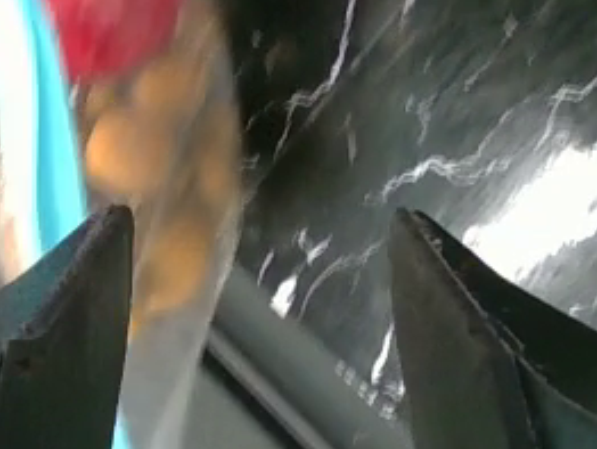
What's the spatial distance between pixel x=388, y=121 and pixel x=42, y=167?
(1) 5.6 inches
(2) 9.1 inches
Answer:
(1) 5.6 inches
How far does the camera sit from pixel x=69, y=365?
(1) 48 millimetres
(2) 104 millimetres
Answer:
(2) 104 millimetres
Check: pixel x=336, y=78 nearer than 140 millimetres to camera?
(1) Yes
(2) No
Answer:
(2) No
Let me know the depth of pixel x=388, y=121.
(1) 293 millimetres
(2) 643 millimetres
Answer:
(1) 293 millimetres
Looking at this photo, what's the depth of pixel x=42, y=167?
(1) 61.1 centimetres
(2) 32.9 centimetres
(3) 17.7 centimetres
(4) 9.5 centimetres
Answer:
(3) 17.7 centimetres
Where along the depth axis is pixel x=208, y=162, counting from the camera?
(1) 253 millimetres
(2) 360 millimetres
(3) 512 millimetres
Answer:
(1) 253 millimetres
